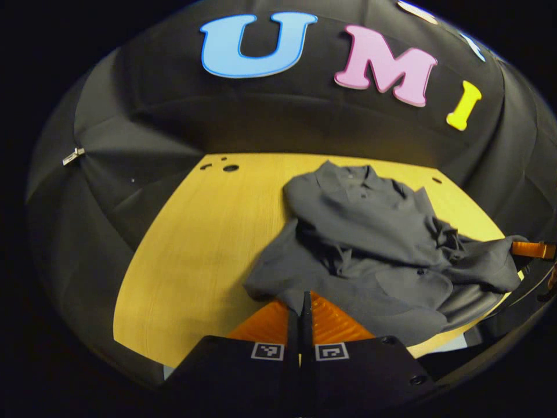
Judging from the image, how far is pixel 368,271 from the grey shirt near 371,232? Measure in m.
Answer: 0.075 metres
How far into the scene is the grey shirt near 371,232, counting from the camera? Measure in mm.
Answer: 278 millimetres
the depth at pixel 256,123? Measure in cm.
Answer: 55.9 centimetres
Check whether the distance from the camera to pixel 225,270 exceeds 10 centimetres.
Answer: yes
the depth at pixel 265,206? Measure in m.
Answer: 0.398 metres
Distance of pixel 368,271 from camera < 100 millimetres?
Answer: no
